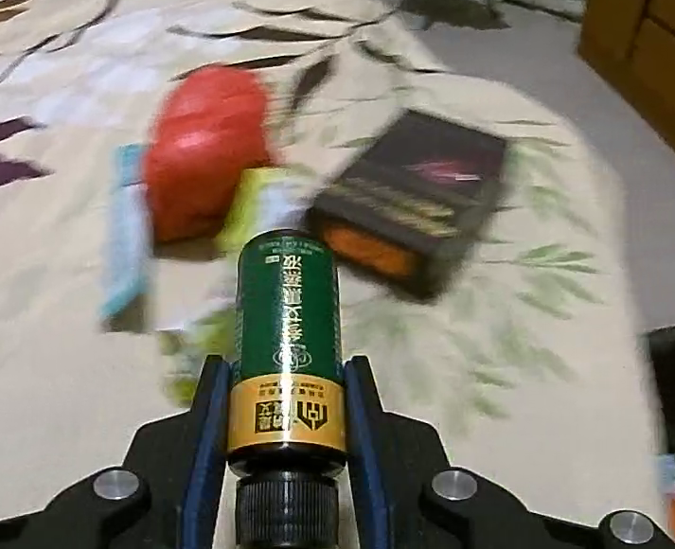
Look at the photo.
**If you stretched a string from the point at (220, 150) straight to the point at (392, 493), how long would it be?
A. 48cm
B. 16cm
C. 28cm**
B. 16cm

**From the camera, how far is the point at (48, 214)?
A. 15cm
B. 35cm
C. 23cm
D. 10cm**
C. 23cm

**How far back from the lens is the point at (97, 61)?
A. 33cm
B. 126cm
C. 17cm
D. 65cm**
A. 33cm

**please estimate depth for the point at (220, 379)
A. 8cm
B. 11cm**
B. 11cm

**Report the depth value at the point at (548, 136).
A. 48cm
B. 29cm**
B. 29cm

**Can you measure the point at (548, 136) to the point at (637, 274)?
A. 94cm
B. 65cm
C. 194cm
D. 135cm**
A. 94cm

**What distance separates the point at (48, 214) from the point at (220, 379)?
A. 10cm
B. 16cm**
B. 16cm

